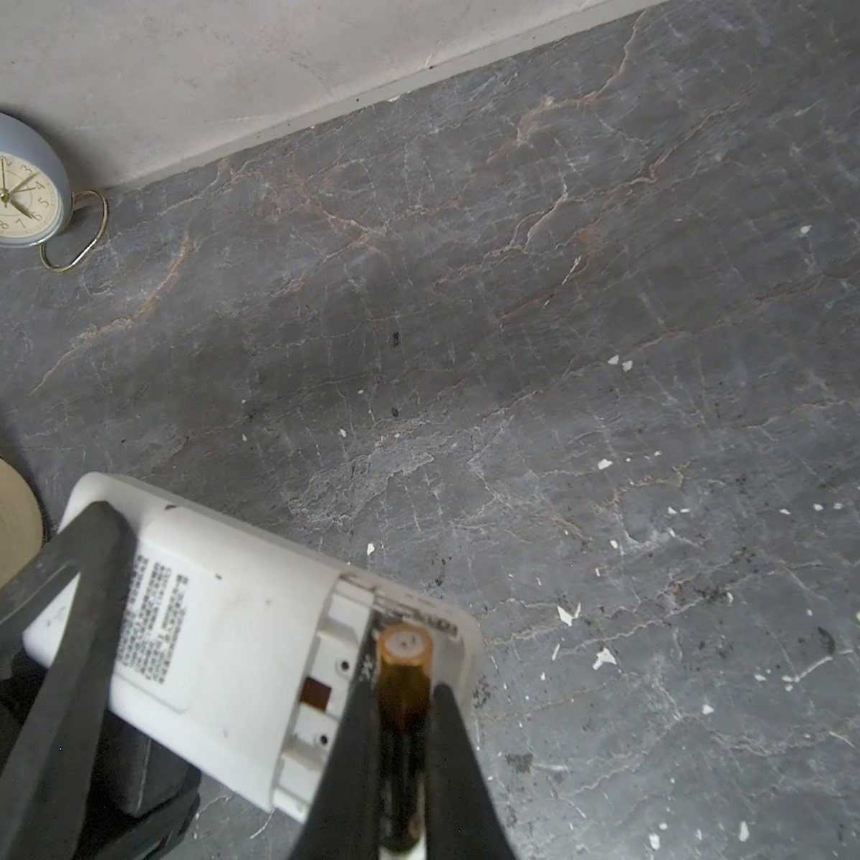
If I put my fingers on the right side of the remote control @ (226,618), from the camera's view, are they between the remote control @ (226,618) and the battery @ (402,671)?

Yes

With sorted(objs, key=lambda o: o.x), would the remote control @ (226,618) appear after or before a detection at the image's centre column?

Before

